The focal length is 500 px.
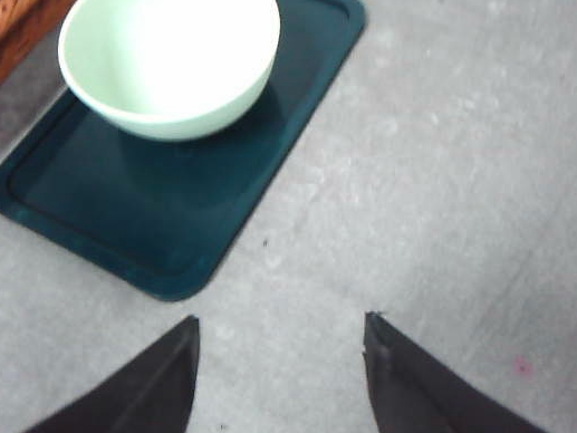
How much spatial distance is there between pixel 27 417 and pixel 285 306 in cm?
15.2

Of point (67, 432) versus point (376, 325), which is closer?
point (67, 432)

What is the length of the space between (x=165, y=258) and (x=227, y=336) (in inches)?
2.39

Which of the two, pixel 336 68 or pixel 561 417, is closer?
pixel 561 417

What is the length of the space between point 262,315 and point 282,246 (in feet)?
0.145

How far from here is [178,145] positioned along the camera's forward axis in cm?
34.0

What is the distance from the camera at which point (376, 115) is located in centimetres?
34.7

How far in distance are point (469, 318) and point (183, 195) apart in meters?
0.187

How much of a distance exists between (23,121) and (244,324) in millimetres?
218

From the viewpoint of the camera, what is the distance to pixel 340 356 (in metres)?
0.282

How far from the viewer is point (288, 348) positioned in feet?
0.935

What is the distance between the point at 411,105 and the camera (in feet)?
1.147

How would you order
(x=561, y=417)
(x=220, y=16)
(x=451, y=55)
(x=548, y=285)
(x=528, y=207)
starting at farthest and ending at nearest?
(x=451, y=55) → (x=220, y=16) → (x=528, y=207) → (x=548, y=285) → (x=561, y=417)

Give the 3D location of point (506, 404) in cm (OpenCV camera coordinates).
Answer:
(11.4, 9.9, 27.0)

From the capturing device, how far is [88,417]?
7.9 centimetres

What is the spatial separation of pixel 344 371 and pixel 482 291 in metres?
0.093

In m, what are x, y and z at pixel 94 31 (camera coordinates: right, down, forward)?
(-0.123, -0.117, 0.318)

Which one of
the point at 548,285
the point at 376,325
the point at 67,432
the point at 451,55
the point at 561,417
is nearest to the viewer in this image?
the point at 67,432

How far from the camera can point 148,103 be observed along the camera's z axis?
34.6cm

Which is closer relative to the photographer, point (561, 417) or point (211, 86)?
point (561, 417)

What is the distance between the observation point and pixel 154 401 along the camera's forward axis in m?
0.090

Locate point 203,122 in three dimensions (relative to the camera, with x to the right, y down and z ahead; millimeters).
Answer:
(-49, -54, 289)

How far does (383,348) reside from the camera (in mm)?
106
